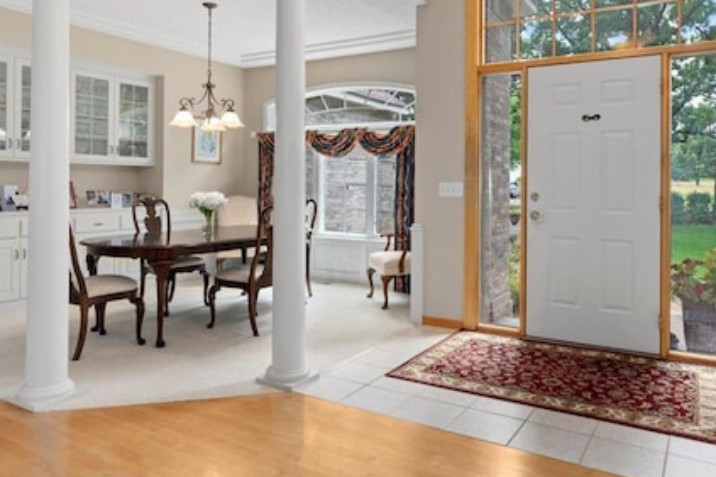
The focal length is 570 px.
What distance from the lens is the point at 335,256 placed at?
6.91 metres

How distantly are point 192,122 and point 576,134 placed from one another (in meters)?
3.18

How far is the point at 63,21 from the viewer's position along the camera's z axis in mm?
3080

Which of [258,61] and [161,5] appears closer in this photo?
[161,5]

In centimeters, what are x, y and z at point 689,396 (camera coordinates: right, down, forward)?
(185, 88, 314)

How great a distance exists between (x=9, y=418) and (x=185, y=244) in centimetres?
160

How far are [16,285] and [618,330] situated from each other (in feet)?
16.5

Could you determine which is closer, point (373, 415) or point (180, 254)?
point (373, 415)

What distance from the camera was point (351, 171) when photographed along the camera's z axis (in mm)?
6826

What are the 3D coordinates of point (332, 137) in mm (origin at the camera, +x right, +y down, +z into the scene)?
(-294, -1200, 6660)

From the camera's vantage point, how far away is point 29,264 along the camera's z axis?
10.3 feet

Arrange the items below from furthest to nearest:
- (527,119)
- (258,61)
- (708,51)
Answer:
(258,61)
(527,119)
(708,51)

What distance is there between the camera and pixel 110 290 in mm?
4147

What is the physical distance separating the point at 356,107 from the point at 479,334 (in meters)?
3.30

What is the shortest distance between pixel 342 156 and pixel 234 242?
2383 millimetres

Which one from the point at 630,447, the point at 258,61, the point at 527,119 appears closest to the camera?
the point at 630,447

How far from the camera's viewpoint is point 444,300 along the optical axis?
465 centimetres

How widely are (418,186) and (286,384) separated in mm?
2059

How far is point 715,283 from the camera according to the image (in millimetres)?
3697

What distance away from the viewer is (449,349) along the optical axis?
4.04m

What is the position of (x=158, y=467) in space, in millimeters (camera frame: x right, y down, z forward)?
(-829, 951, 2486)

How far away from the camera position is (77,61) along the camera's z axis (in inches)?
225

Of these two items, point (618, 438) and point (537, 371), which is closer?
point (618, 438)
